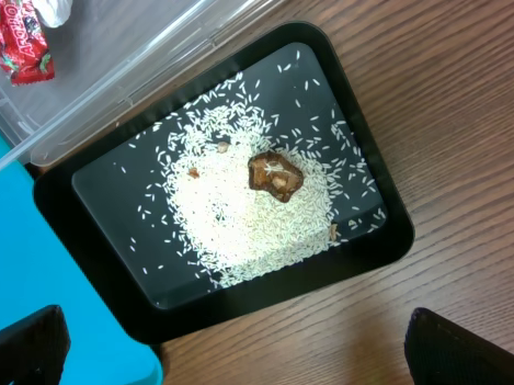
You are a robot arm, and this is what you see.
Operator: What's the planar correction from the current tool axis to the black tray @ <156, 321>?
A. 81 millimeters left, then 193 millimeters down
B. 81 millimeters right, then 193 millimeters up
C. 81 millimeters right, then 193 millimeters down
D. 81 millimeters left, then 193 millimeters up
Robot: A. 81 millimeters left, then 193 millimeters down
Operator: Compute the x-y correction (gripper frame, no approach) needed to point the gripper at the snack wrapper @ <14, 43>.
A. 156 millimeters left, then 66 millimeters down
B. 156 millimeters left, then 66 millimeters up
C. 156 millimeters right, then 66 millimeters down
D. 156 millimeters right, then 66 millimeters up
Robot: B. 156 millimeters left, then 66 millimeters up
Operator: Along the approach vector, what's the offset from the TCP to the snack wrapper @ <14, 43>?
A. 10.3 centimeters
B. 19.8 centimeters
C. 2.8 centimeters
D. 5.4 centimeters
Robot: B. 19.8 centimeters
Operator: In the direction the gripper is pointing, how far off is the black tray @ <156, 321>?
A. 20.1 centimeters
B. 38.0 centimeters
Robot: A. 20.1 centimeters
